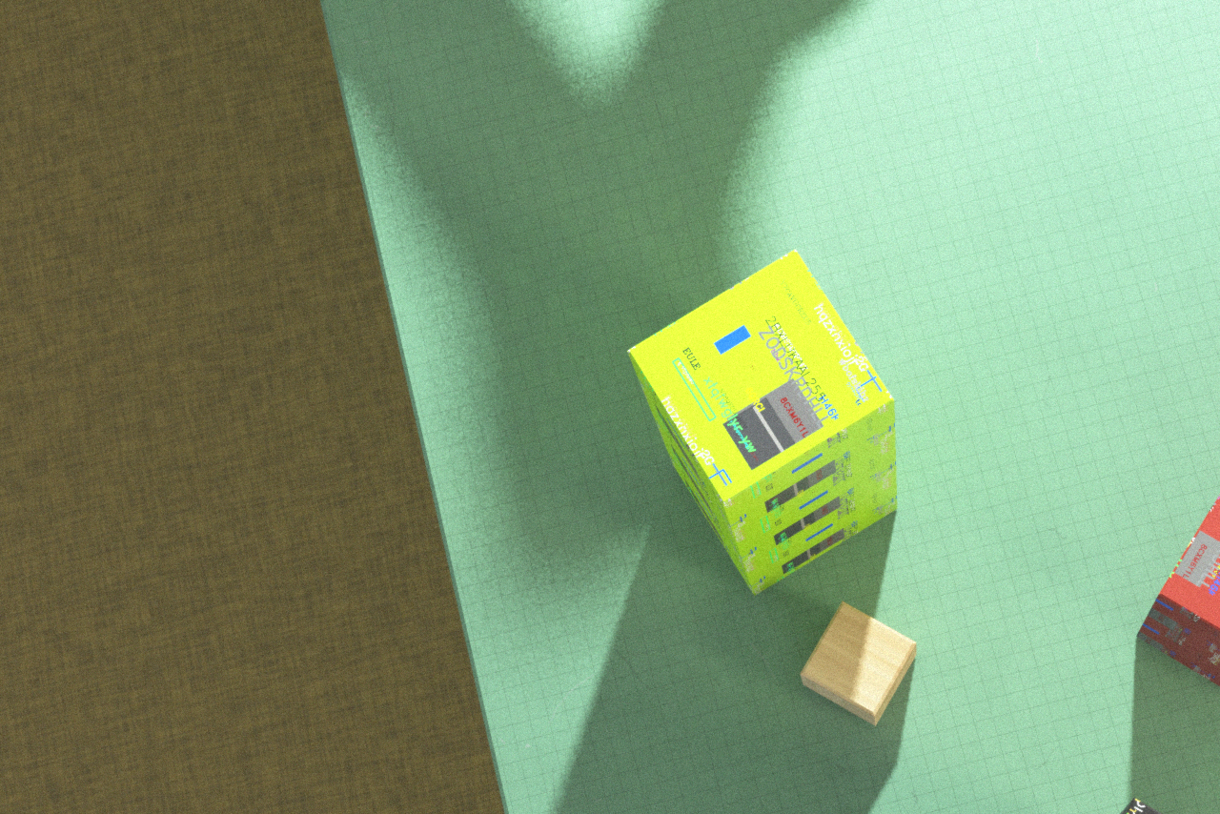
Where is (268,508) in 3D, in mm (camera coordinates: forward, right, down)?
(1835, -241, 72)

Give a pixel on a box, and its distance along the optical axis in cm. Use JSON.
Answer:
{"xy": [773, 420], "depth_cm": 95.1}

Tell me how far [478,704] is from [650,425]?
66.5cm

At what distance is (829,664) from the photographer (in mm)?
1089

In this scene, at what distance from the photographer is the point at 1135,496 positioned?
1.127 m

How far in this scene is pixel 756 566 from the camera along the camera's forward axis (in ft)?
3.543

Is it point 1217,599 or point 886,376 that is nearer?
point 1217,599

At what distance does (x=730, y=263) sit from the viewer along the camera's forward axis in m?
1.173

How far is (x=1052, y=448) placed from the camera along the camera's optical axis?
1.136 m

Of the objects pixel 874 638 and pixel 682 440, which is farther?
pixel 874 638

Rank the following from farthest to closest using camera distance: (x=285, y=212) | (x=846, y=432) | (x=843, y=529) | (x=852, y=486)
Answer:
(x=285, y=212), (x=843, y=529), (x=852, y=486), (x=846, y=432)

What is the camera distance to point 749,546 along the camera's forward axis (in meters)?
1.037

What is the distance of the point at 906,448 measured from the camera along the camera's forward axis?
1.143 meters

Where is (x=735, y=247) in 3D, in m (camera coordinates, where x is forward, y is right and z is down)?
(1.174, 0.057, -0.072)

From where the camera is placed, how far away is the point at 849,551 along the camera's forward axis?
1.135m

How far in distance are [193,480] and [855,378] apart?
3.202 feet

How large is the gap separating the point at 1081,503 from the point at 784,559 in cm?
13.6

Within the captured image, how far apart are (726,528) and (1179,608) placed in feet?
0.585
